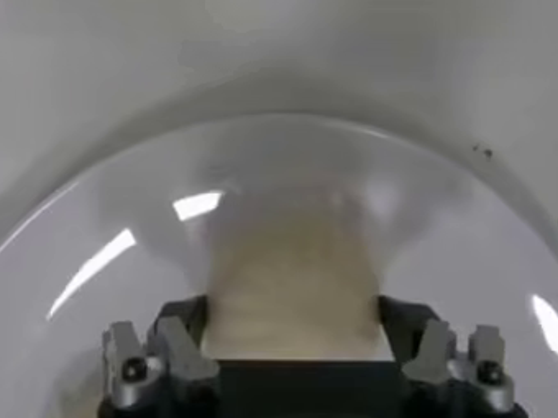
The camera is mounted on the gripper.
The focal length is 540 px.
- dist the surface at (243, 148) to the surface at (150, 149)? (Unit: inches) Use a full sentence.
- As the crow flies, the surface at (243, 148) to the surface at (150, 149) is 1.6 inches.
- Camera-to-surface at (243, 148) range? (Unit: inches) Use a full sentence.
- The depth at the surface at (243, 148) is 9.5 inches.
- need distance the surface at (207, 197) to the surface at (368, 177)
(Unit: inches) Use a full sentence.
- The real-world distance between the surface at (207, 197) and the surface at (368, 177) is approximately 3.0 inches.
